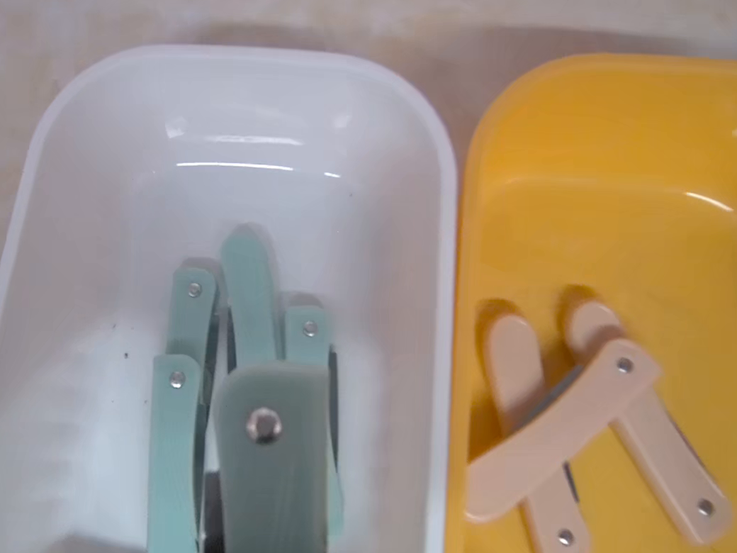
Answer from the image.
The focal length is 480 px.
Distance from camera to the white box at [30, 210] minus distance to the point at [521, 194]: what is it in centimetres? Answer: -9.4
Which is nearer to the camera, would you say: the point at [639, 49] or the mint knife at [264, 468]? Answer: mint knife at [264, 468]
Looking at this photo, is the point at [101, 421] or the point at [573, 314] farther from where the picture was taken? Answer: point at [573, 314]
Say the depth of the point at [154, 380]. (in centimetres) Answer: 18.9
